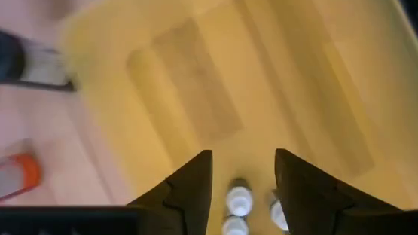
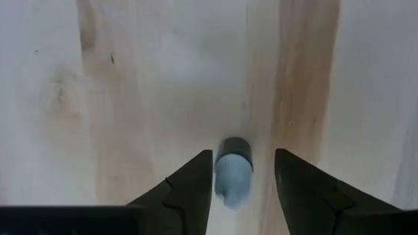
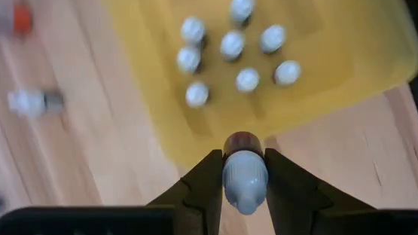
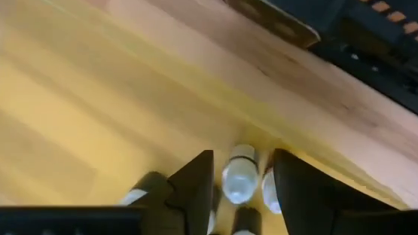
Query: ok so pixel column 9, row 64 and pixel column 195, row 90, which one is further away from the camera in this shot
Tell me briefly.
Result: Pixel column 9, row 64 is farther.
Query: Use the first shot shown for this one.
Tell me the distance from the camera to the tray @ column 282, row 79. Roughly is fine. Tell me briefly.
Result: Somewhere near 20 cm.
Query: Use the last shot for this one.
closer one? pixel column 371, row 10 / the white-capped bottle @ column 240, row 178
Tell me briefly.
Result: I'd say pixel column 371, row 10.
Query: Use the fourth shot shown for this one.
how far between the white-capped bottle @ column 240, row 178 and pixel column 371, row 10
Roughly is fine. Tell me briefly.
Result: They're about 9 cm apart.
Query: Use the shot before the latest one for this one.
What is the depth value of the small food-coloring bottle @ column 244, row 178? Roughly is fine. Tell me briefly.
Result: It's 8 cm away.
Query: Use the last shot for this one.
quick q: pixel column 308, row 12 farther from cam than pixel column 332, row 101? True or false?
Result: false
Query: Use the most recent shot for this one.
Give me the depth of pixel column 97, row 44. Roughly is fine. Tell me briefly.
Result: Roughly 15 cm.
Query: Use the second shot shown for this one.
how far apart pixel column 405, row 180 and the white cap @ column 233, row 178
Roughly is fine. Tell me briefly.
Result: 10 cm
